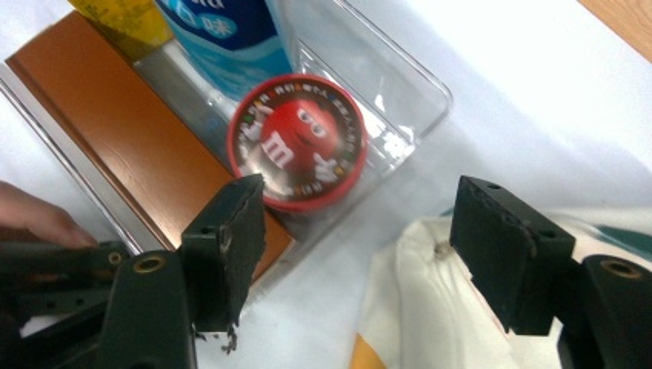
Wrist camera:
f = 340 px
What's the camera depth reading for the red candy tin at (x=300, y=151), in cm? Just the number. 14.8
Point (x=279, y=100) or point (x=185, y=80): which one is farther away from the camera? point (x=185, y=80)
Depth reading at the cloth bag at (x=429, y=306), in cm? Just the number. 14.0
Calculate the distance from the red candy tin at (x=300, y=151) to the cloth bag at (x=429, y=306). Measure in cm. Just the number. 8.6
